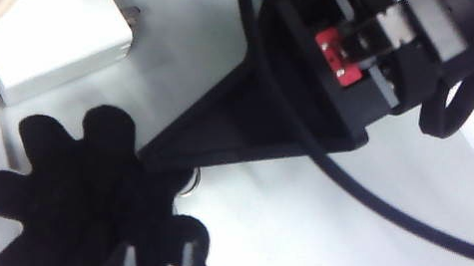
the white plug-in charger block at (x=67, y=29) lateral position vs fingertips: 6 cm to the left
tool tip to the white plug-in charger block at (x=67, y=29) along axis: 14 cm
